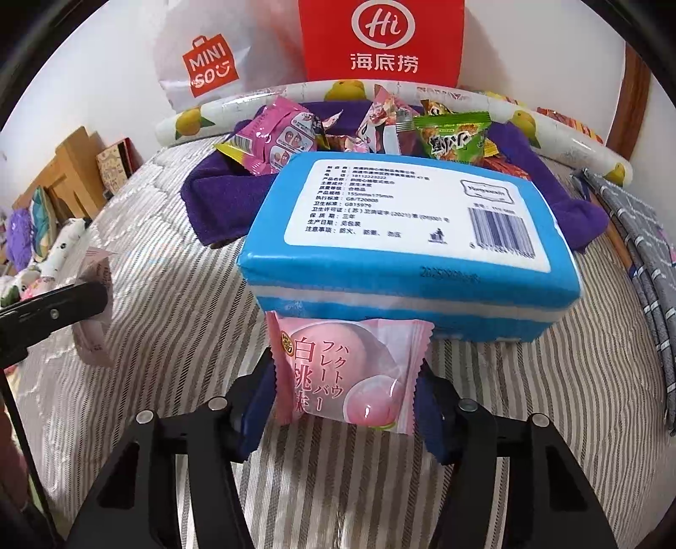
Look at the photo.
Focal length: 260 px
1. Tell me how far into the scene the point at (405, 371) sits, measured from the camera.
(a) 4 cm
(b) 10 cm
(b)
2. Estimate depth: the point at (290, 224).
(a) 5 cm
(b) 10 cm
(b)
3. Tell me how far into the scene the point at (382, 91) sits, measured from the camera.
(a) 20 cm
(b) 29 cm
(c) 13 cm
(a)
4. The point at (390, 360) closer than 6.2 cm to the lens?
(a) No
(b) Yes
(a)
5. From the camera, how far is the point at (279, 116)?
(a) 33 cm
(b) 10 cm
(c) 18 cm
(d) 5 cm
(c)
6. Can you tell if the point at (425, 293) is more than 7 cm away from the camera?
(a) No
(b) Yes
(b)
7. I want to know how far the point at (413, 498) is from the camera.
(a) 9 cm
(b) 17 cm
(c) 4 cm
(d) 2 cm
(a)
